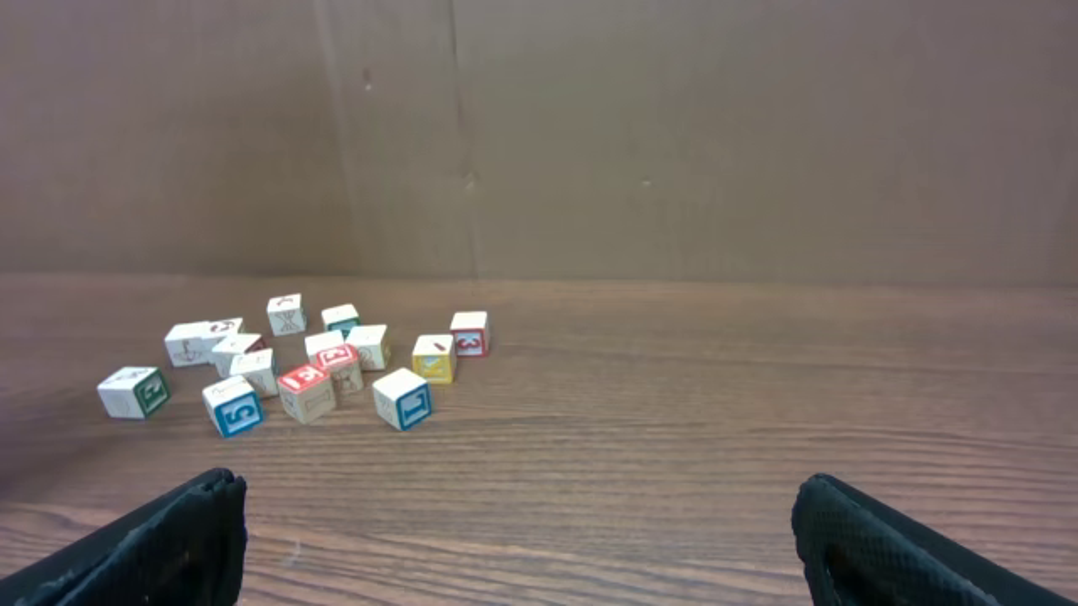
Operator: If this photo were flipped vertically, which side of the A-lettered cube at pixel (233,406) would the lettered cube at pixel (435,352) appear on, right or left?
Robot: Right
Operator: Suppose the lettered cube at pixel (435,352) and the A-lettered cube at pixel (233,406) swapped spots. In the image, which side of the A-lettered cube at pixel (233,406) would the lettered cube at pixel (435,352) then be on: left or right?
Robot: Left
